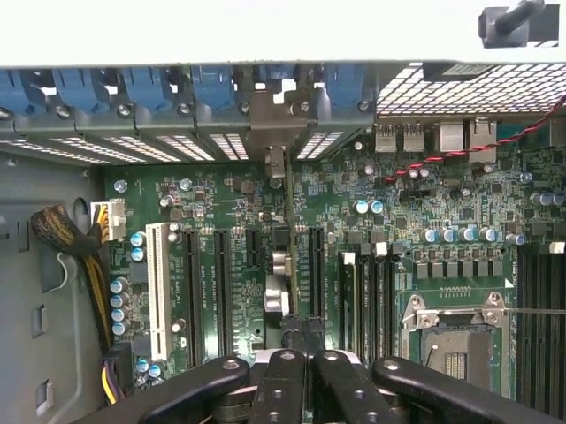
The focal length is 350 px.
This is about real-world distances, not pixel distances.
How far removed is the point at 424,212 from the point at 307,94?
149 millimetres

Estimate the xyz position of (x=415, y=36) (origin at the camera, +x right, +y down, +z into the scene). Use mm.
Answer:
(30, -41, 78)

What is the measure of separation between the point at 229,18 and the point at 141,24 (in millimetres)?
19

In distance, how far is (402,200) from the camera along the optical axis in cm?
23.1

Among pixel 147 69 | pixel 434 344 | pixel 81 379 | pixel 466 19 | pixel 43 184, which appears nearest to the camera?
pixel 466 19

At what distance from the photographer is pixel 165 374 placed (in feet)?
0.752

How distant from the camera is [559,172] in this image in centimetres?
23.6

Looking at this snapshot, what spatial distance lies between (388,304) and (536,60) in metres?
0.179

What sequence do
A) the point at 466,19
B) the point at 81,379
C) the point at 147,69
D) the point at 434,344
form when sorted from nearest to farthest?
1. the point at 466,19
2. the point at 147,69
3. the point at 81,379
4. the point at 434,344

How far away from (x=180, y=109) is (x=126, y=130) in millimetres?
21

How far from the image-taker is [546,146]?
21.5cm

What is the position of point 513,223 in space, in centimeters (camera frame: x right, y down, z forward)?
(15.8, 0.5, 23.6)

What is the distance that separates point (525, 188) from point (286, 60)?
22.9 centimetres

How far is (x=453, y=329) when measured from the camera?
235mm

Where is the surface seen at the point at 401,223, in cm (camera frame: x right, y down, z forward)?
(7.9, 0.5, 23.1)

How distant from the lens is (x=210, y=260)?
228 mm

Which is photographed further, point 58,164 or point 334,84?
point 58,164

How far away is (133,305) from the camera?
0.226 meters

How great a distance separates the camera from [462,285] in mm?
235

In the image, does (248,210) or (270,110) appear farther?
(248,210)

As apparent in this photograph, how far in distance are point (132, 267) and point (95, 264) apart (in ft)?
0.073

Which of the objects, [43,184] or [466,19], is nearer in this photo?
[466,19]

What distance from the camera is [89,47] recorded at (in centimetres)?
7.5
